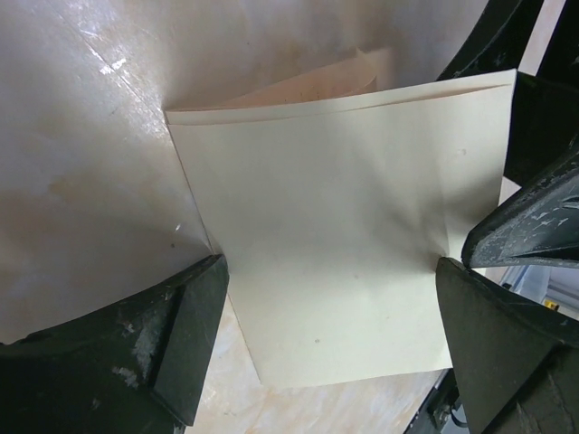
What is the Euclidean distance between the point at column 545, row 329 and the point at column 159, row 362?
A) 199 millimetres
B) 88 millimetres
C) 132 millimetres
B
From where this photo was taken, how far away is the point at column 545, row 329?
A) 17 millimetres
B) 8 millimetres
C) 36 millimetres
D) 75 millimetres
D
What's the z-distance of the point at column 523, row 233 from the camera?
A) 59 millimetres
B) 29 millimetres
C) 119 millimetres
C
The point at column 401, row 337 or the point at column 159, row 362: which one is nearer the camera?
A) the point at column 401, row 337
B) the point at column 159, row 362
B
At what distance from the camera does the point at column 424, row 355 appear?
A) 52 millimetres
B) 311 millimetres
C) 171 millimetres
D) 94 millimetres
C
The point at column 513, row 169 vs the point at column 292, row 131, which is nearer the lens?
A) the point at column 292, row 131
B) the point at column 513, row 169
A
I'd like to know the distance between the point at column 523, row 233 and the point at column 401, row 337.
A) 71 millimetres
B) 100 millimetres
A
